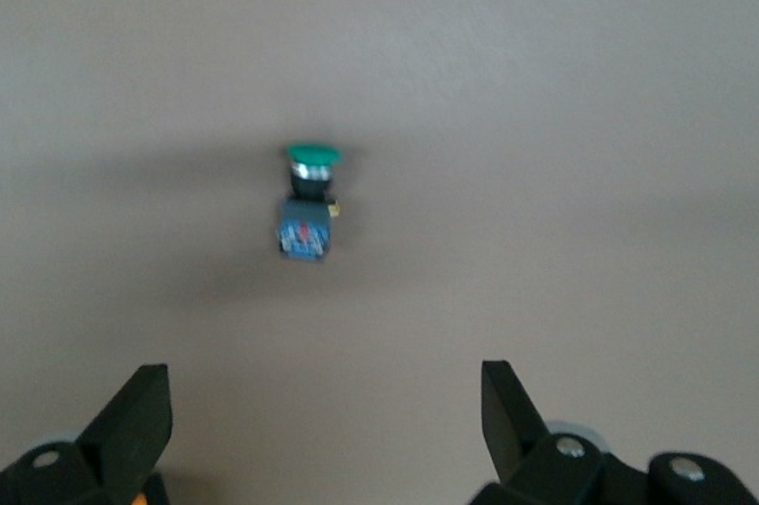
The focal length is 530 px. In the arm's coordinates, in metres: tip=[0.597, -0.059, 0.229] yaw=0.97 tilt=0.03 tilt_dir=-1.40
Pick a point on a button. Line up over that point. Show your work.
Button: pixel (306, 207)
Where the gripper would land: (349, 216)
Gap right in the image ≈ -0.030 m
Gap up in the image ≈ 0.011 m
Image right, in the arm's axes = (cos(yaw), sin(yaw)) = (cos(0.97), sin(0.97)) = (0.565, 0.825)
Image up, in the arm's axes = (-sin(yaw), cos(yaw)) = (-0.825, 0.565)
Move = gap right · image right + gap up · image up = -0.030 · (0.565, 0.825) + 0.011 · (-0.825, 0.565) = (-0.026, -0.019) m
Target = tip + move = (0.597, -0.059) + (-0.026, -0.019) = (0.571, -0.078) m
Distance to move = √((-0.026)² + (-0.019)²) = 0.032 m
Already lined up (within 0.02 m)? 0.032 ≥ 0.02, so no
